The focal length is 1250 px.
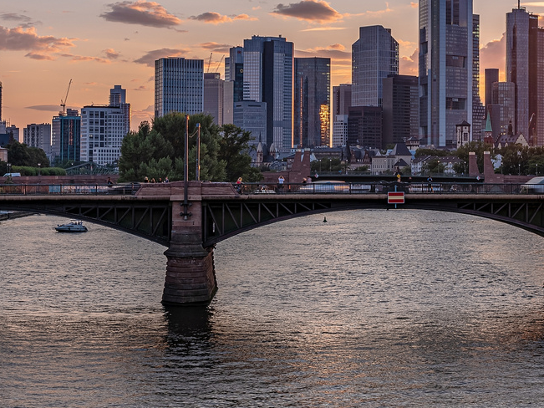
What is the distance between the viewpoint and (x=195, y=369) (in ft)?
193

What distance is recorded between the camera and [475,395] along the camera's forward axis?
51027mm

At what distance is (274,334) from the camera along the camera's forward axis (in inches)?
2726

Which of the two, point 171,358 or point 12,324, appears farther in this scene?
point 12,324

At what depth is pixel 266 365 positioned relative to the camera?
59.3m

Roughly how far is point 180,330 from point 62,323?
7.67 metres

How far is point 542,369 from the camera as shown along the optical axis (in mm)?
57010

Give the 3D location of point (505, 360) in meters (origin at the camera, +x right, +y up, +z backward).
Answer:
(11.17, -7.47, -59.13)

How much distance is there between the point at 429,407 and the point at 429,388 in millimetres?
3750

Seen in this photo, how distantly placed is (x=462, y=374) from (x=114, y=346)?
18966mm

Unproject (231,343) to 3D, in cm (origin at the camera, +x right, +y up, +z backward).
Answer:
(-191, -719, -6644)

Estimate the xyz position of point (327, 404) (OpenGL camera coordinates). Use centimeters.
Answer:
(230, -791, -5034)

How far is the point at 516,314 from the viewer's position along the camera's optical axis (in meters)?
76.3

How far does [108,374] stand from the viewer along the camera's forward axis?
57.5m

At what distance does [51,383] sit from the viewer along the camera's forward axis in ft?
183

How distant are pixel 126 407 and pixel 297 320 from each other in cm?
2511

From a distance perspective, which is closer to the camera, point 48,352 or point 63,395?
point 63,395

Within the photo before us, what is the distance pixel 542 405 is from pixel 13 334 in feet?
106

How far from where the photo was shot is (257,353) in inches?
2475

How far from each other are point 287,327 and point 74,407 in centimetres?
2264
